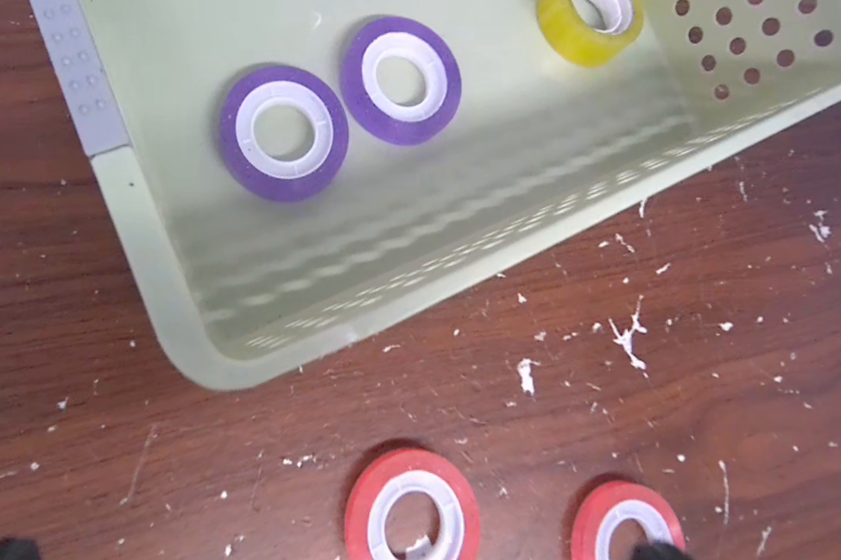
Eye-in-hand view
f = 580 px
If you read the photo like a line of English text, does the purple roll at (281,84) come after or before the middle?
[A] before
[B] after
[A]
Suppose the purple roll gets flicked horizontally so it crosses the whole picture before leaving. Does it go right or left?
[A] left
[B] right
[B]
